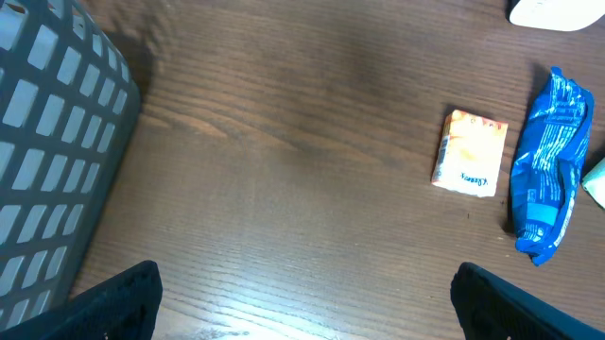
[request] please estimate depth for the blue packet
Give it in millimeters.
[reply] 300
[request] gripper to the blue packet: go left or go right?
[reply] right
